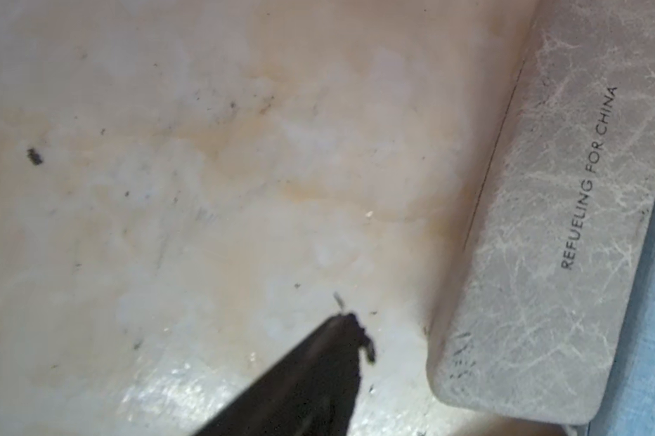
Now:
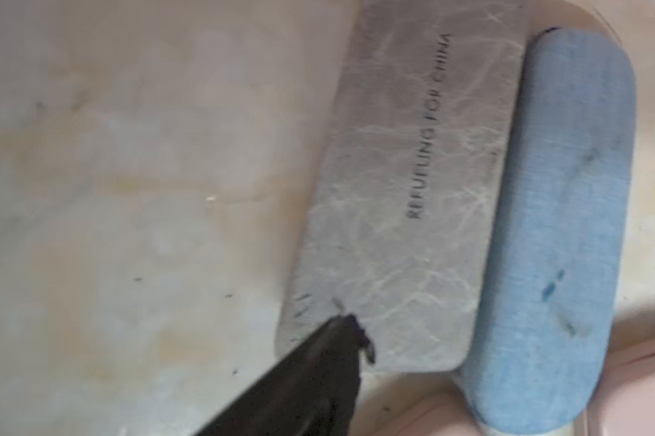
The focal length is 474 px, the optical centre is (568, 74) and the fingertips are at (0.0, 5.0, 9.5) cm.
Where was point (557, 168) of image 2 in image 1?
out of view
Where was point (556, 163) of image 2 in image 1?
out of view
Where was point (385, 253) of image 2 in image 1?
[538, 300]
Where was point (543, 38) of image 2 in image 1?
out of view
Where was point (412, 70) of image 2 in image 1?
[580, 120]
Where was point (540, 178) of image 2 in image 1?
out of view
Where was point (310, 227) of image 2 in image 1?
[475, 266]
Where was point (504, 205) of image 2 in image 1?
[645, 265]
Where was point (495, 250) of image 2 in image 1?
[633, 309]
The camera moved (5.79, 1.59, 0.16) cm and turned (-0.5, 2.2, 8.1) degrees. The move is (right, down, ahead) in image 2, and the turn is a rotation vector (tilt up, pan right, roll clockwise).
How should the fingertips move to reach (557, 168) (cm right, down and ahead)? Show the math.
Match in image 1: out of view, so can't triangulate
Estimated depth ~ 19.4 cm
Right of the camera ~ -0.4 cm
Down from the camera ~ 3.6 cm
From the fingertips = (right, down, depth) - fingertips = (-0.4, 3.6, 19.4) - (0.0, 5.0, 9.5) = (-0.4, -1.4, 9.9) cm
Would the fingertips close on that exact spot? no
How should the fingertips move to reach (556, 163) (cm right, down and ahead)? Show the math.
Match in image 1: out of view, so can't triangulate
Estimated depth ~ 19.4 cm
Right of the camera ~ -0.5 cm
Down from the camera ~ 3.4 cm
From the fingertips = (right, down, depth) - fingertips = (-0.5, 3.4, 19.4) - (0.0, 5.0, 9.5) = (-0.5, -1.6, 9.9) cm
Would the fingertips close on that exact spot? no
